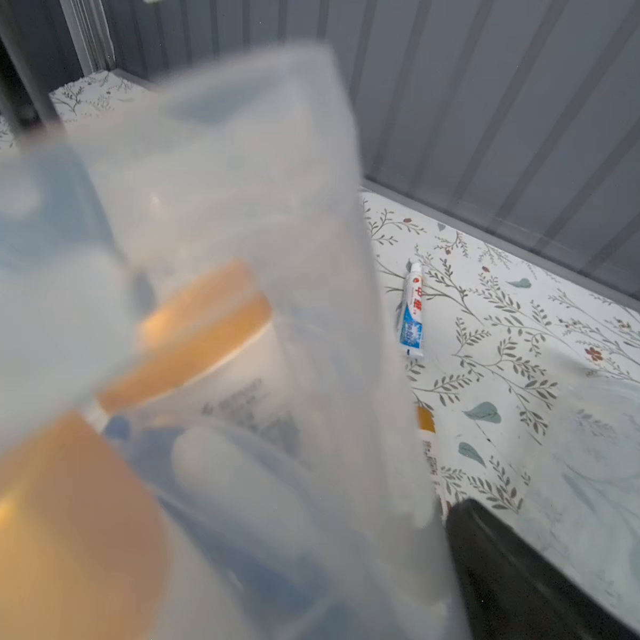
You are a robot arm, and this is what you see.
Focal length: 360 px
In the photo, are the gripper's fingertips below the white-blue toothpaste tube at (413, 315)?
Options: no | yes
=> yes
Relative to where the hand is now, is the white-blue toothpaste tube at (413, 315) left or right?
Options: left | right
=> right
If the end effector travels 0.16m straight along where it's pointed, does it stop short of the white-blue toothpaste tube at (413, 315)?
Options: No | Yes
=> Yes
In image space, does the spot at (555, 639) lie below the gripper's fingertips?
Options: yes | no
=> yes
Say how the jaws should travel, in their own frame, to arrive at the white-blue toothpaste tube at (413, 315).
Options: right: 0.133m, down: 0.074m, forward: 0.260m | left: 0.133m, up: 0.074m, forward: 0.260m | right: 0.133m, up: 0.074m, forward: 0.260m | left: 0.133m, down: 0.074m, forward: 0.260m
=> right: 0.133m, down: 0.074m, forward: 0.260m
